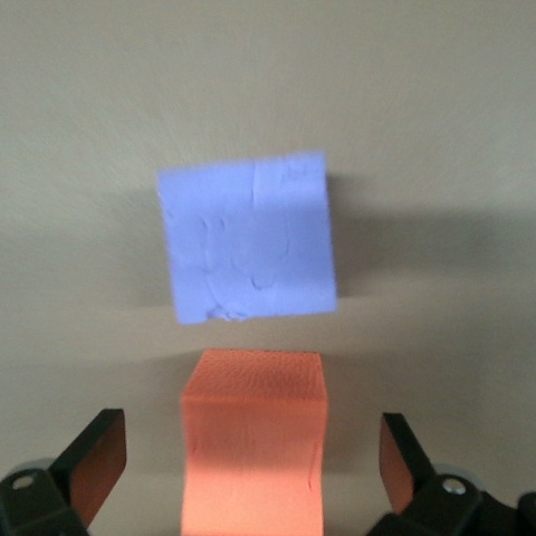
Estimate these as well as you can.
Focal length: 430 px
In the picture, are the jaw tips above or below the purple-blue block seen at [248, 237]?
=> In the picture, the jaw tips are below the purple-blue block seen at [248, 237].
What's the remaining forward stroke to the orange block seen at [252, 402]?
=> The orange block seen at [252, 402]: 0.3 in.
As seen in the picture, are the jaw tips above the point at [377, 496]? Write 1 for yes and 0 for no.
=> 1.
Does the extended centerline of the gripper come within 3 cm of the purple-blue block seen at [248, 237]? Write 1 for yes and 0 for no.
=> 0
